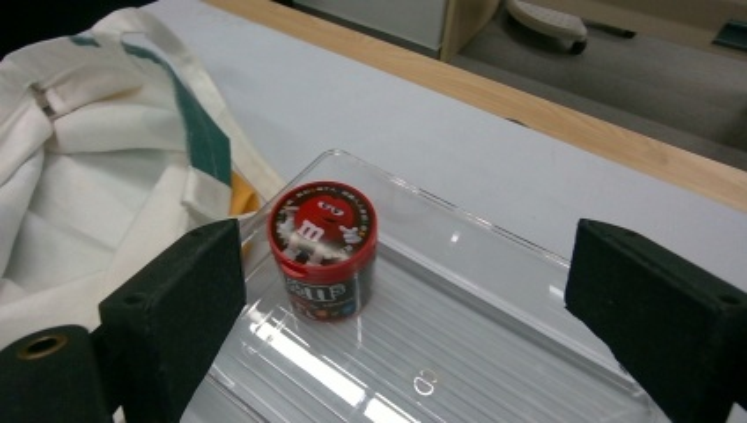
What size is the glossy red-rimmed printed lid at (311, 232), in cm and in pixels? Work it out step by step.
Physical size ≈ 6.1 cm
Opposite edges: (268, 232), (376, 232)
Size in the image = 376 - 268 = 108 px
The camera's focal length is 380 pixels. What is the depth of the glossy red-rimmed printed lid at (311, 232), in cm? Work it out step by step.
Distance = focal length * physical size / size in the image = 380 * 6.1 / 108 = 21.5 cm
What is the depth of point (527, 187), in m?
0.349
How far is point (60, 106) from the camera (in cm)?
34.5
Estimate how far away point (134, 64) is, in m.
0.321
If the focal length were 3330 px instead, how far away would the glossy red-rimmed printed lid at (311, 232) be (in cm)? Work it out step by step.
Distance = focal length * physical size / size in the image = 3330 * 6.1 / 108 = 188.1 cm
